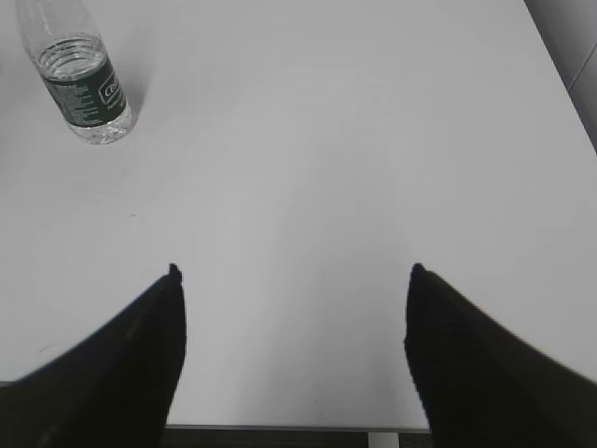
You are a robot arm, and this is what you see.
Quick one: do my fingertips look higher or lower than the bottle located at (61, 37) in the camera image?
lower
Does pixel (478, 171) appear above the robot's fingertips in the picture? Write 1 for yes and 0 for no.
1
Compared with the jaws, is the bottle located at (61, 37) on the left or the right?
left
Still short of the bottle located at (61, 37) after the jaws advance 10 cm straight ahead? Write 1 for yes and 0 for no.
1
